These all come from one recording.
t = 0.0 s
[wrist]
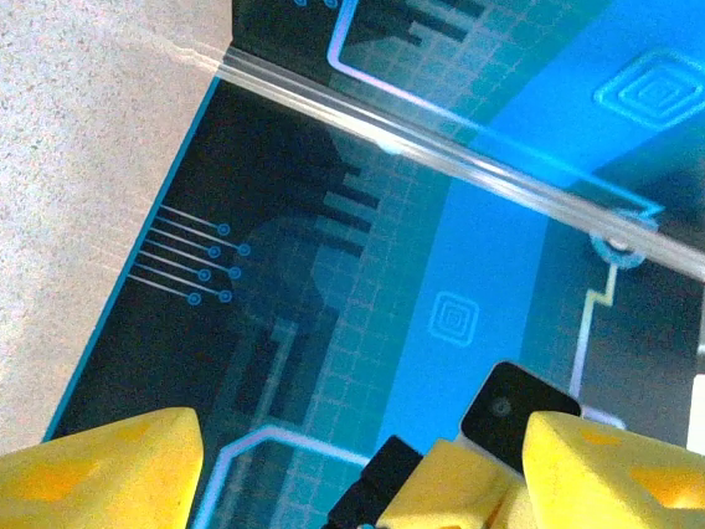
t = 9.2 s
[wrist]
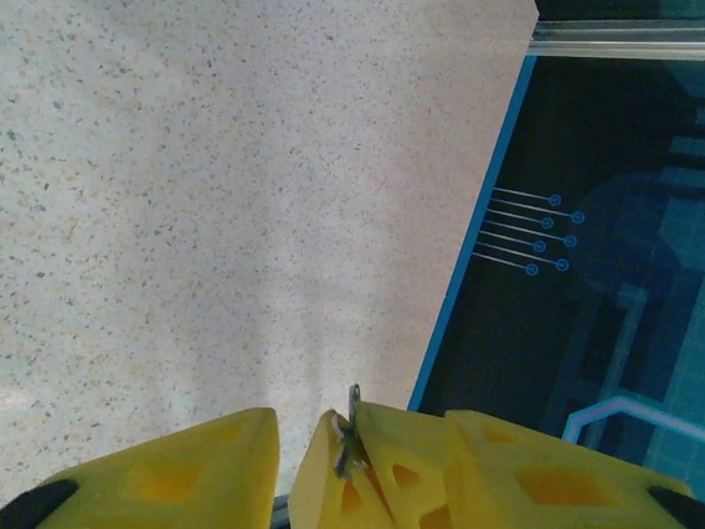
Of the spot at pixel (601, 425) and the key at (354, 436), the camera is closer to the key at (354, 436).
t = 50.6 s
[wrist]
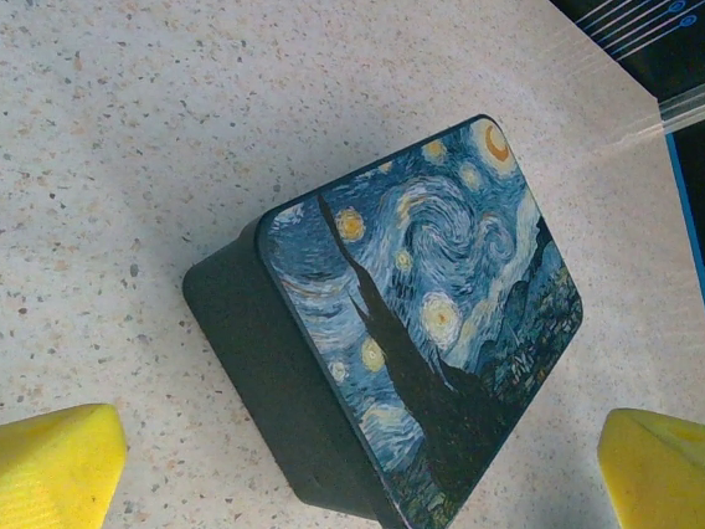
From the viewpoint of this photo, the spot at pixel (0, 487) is 2.5 inches away.
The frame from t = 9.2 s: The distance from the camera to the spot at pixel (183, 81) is 11.7 inches.
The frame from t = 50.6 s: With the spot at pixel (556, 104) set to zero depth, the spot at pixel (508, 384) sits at -11.2 inches.
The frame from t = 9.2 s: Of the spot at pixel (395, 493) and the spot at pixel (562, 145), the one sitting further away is the spot at pixel (562, 145).
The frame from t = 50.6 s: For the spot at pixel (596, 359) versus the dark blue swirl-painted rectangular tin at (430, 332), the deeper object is the spot at pixel (596, 359).
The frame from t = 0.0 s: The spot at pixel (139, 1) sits 15.1 inches from the camera.
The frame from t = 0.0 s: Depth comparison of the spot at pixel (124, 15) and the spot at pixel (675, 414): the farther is the spot at pixel (675, 414).
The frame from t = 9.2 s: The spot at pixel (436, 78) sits 20.9 inches from the camera.
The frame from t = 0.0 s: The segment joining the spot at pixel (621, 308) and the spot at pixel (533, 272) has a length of 7.1 inches.
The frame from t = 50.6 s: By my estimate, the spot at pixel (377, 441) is 6.4 inches from the camera.
